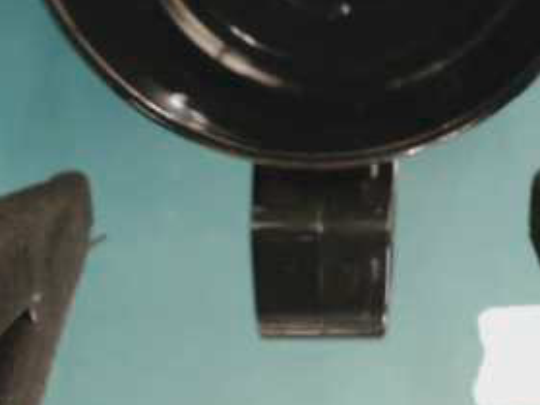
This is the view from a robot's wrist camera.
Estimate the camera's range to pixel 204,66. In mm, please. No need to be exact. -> 192 millimetres
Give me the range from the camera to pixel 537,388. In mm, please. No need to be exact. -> 227 millimetres
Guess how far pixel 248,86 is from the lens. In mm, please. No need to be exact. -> 192 millimetres
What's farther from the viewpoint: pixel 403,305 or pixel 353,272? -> Pixel 403,305
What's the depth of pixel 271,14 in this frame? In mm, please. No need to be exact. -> 208 millimetres
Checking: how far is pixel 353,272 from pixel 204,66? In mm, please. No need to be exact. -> 50 millimetres
